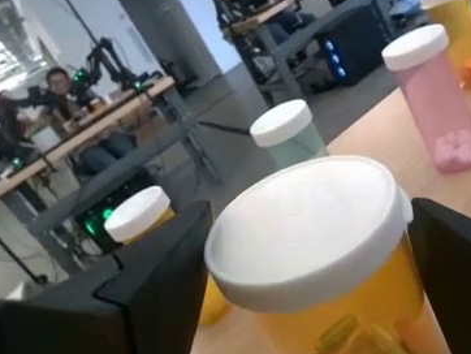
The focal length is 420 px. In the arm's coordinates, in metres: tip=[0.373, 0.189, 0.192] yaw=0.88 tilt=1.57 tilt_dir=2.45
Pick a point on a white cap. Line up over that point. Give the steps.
White cap: pixel (306, 234)
Where the gripper would land: (310, 219)
Error right in the image ≈ 0.001 m
Error up in the image ≈ -0.019 m
Image right, in the arm's axes = (cos(yaw), sin(yaw)) = (cos(0.88), sin(0.88)) = (0.637, 0.771)
Image up, in the arm's axes = (-sin(yaw), cos(yaw)) = (-0.771, 0.637)
Move = error right × image right + error up × image up = 0.001 × (0.637, 0.771) + (-0.019) × (-0.771, 0.637) = (0.015, -0.011) m
Goal = tip + move = (0.373, 0.189) + (0.015, -0.011) = (0.388, 0.178) m
Distance to move = √(0.015² + (-0.011)²) = 0.019 m
Lined up to begin with (within 0.02 m)? 0.019 < 0.02, so yes
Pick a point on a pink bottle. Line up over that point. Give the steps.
Pink bottle: pixel (415, 56)
Where the gripper would land: (310, 219)
Error right in the image ≈ 0.058 m
Error up in the image ≈ 0.080 m
Image right, in the arm's axes = (cos(yaw), sin(yaw)) = (cos(0.88), sin(0.88)) = (0.637, 0.771)
Image up, in the arm's axes = (-sin(yaw), cos(yaw)) = (-0.771, 0.637)
Move = error right × image right + error up × image up = 0.058 × (0.637, 0.771) + 0.080 × (-0.771, 0.637) = (-0.025, 0.096) m
Goal = tip + move = (0.373, 0.189) + (-0.025, 0.096) = (0.348, 0.285) m
Distance to move = √((-0.025)² + 0.096²) = 0.099 m
Lined up to begin with (within 0.02 m)? 0.099 ≥ 0.02, so no
